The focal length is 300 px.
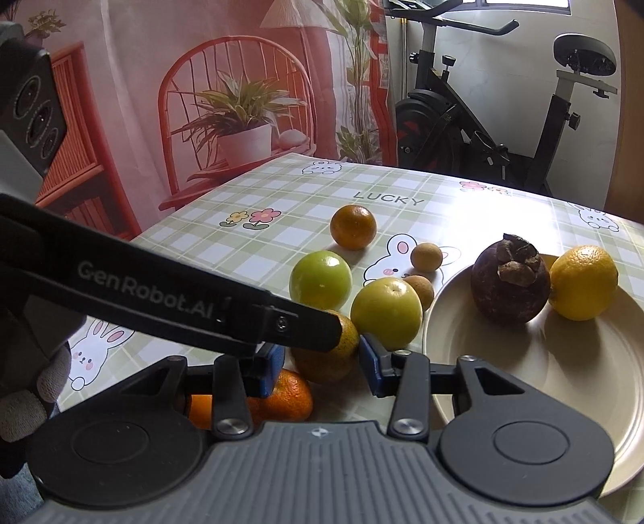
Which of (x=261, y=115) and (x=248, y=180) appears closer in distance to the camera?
(x=248, y=180)

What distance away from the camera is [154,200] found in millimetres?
597

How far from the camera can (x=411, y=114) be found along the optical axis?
3.659 feet

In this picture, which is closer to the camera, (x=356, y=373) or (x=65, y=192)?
(x=356, y=373)

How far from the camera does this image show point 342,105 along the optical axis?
2.796 feet

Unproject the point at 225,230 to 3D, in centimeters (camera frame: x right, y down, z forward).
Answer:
(-11.7, -4.4, 36.6)

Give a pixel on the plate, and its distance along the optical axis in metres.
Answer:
(523,363), 0.151 metres

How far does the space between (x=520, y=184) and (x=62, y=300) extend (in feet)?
3.65

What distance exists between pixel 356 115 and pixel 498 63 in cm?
71.5

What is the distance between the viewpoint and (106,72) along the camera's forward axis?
0.40 m

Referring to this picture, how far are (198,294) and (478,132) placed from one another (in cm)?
93.7

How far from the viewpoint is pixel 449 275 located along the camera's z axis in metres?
0.24

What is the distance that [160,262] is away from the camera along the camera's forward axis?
0.06m

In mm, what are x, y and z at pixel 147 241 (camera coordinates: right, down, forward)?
(-246, -35, 382)

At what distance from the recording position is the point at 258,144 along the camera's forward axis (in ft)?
2.24

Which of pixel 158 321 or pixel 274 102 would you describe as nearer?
pixel 158 321

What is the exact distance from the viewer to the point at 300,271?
21.2 cm

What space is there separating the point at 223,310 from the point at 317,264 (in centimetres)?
14.0
